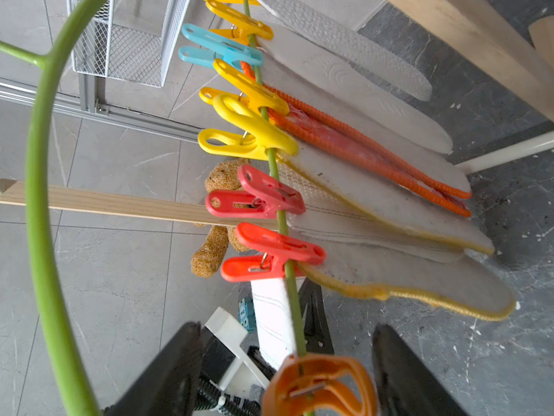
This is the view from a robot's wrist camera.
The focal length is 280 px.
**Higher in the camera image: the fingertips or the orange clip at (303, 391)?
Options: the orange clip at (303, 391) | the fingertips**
the fingertips

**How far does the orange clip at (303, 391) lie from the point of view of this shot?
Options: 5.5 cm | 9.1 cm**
9.1 cm

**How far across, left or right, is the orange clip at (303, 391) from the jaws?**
right 0.4 cm

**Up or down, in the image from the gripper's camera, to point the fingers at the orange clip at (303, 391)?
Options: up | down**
down

